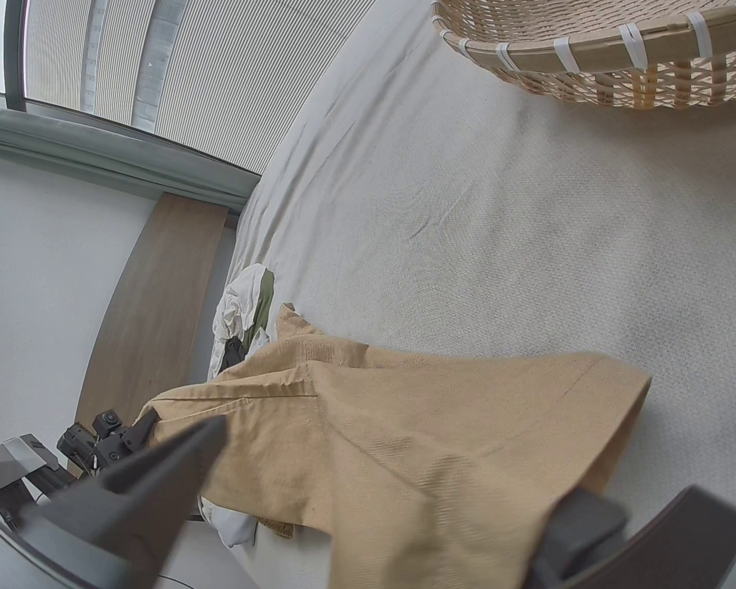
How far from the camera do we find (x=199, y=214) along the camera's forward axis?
3.925 feet

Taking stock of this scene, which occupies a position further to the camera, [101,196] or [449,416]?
[101,196]

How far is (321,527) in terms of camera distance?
16.2cm

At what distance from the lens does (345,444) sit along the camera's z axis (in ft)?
0.54

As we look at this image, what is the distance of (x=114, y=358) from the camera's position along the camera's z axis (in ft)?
2.30

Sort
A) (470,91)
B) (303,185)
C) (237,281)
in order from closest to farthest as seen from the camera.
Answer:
(470,91) < (303,185) < (237,281)

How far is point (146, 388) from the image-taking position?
73.9cm

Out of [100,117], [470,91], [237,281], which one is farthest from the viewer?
[100,117]

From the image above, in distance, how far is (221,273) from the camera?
1170 millimetres

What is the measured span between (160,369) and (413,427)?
1.06 metres

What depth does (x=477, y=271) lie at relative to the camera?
18.2 centimetres

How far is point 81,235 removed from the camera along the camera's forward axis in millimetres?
795

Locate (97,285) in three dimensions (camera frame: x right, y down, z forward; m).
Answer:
(-1.153, -0.028, 0.788)

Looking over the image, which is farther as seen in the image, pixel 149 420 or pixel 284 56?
pixel 284 56

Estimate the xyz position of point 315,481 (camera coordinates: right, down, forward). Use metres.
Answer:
(-0.036, 0.147, 0.182)

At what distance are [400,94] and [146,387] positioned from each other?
114.1cm

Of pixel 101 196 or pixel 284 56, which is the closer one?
pixel 284 56

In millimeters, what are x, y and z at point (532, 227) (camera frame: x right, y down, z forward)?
(104, -41, 153)

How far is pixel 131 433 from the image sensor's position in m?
0.22

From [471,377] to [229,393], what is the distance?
202 mm

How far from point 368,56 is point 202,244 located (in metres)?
1.11

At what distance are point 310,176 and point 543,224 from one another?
480 millimetres

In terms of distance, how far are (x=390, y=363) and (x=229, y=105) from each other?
53.08 inches
